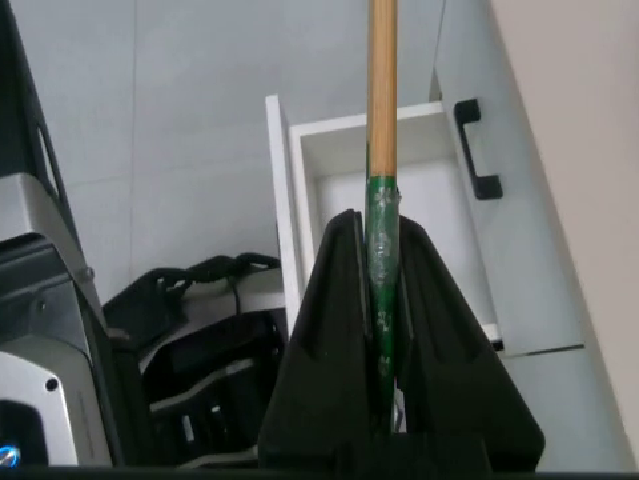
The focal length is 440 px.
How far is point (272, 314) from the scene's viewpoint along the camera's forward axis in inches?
34.52

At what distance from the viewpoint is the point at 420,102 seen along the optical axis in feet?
2.723

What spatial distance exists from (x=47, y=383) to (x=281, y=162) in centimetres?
36.6

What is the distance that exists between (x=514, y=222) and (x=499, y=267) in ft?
0.249

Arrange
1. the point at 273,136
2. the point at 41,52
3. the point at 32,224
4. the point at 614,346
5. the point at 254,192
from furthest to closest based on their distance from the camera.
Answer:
the point at 41,52
the point at 254,192
the point at 273,136
the point at 32,224
the point at 614,346

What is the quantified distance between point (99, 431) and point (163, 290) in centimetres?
59.6

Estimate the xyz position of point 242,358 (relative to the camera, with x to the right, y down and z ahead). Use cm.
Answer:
(-15.5, 23.8, 89.2)

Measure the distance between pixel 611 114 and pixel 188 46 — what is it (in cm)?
138.2

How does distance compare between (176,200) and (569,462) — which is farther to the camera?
(176,200)

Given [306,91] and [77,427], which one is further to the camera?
[306,91]

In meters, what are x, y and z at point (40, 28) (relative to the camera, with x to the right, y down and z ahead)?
(-0.963, -0.731, 1.541)

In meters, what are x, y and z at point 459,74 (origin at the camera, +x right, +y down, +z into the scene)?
(0.144, -0.170, 0.438)

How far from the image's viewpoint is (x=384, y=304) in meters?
0.098

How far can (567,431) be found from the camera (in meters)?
0.319

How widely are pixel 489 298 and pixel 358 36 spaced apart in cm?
95.3

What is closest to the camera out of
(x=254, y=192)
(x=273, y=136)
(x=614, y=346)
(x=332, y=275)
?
(x=332, y=275)

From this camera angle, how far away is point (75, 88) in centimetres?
144.0

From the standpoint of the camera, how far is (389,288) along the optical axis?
0.327ft

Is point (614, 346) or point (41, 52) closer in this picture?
point (614, 346)

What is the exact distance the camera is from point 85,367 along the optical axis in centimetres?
30.2

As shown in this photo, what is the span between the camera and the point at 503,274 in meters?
0.413

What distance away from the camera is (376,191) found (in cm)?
10.2

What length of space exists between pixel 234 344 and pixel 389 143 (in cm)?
83.8
